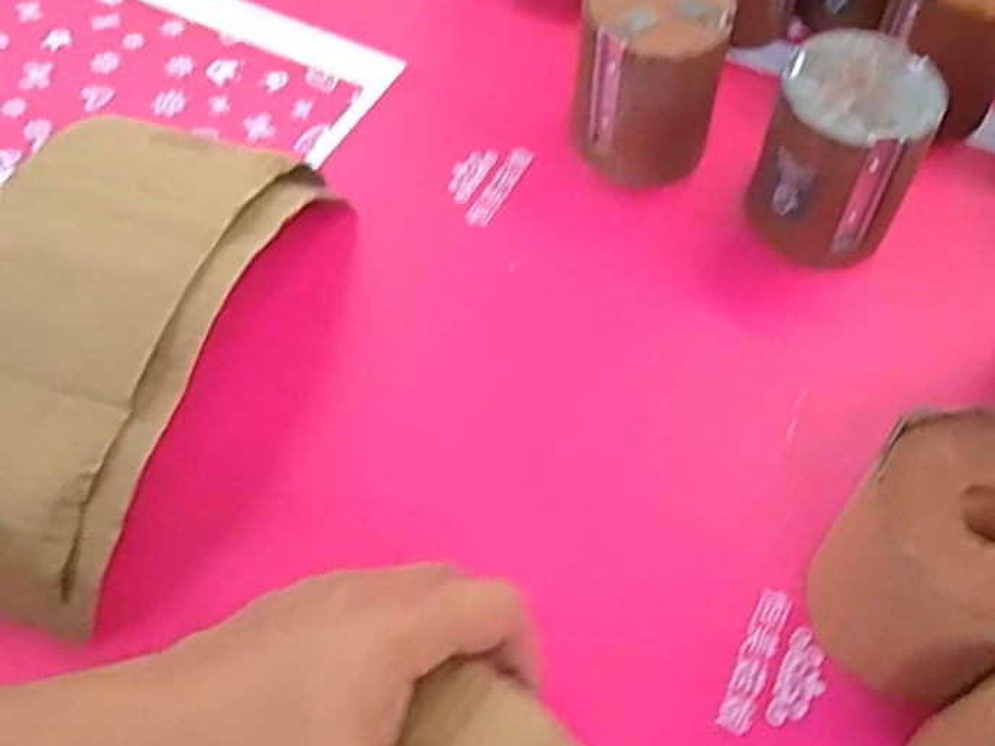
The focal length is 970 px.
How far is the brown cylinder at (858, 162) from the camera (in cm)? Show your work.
Edge pixels: (897, 40), (786, 259)
Physical size ≈ 13.0 cm
Size in pixels = √((897 − 786)² + (259 − 40)²) = 246 px
Distance from the camera = focal length × physical size / size in pixels = 970 × 13.0 / 246 = 51.3 cm
